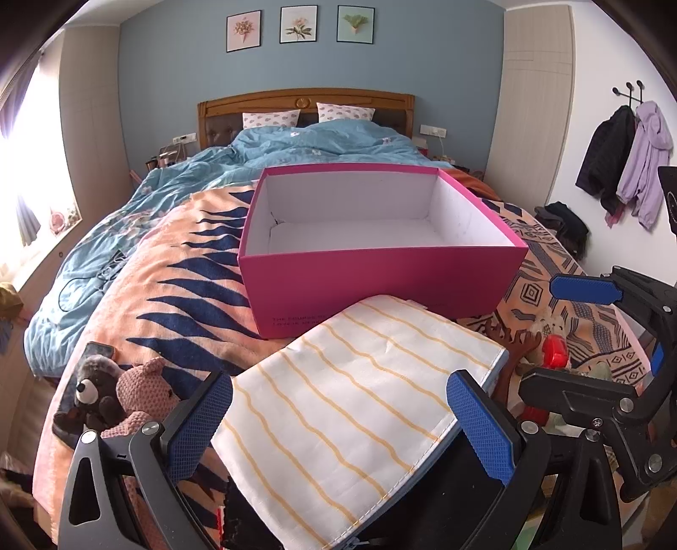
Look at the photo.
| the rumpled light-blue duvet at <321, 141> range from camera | 137.4 centimeters |
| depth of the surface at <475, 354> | 16.0 centimeters |
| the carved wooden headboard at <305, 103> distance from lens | 160.8 centimeters |
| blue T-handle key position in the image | Blue T-handle key not visible |
